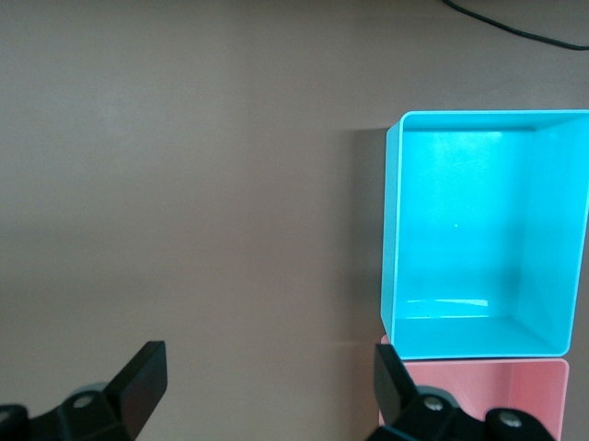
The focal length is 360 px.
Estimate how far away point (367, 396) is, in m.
0.591
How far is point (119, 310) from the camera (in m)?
0.559
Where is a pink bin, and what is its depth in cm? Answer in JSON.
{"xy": [530, 385], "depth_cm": 54.6}
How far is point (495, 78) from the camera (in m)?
0.501
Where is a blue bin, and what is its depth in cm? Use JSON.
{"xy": [485, 187], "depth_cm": 53.0}
